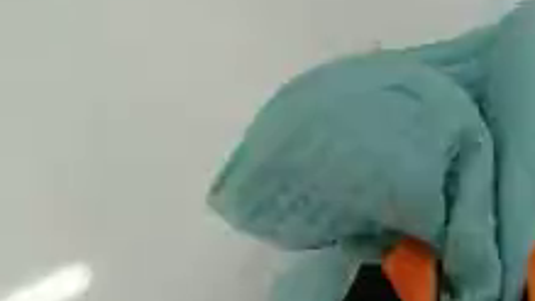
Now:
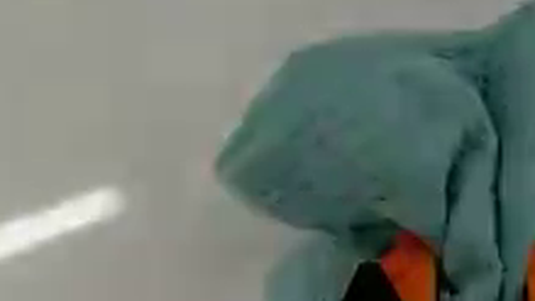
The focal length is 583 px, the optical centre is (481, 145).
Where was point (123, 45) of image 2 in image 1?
out of view
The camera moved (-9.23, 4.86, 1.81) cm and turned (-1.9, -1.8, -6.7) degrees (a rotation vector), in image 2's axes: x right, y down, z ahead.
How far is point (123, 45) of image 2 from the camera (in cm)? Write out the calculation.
Same point in image 1: out of view, so can't triangulate
Depth by eye ≈ 24.0 cm
